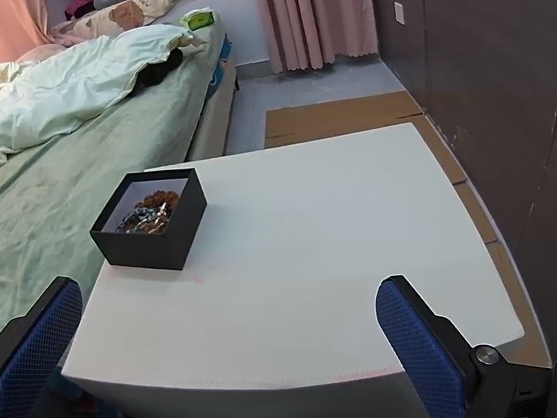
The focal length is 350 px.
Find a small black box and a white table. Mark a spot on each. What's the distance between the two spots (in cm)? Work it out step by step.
Small black box: at (149, 243), depth ≈ 37.1 cm
White table: at (308, 260), depth ≈ 34.9 cm
Offset across the image ≈ 17.0 cm
Depth offset = 37.1 − 34.9 = 2.2 cm
Distance = √(offset across the image² + depth offset²) = √(17.0² + 2.2²) = 17.1 cm
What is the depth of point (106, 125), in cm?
81.6
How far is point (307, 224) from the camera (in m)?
0.392
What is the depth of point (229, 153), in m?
1.423
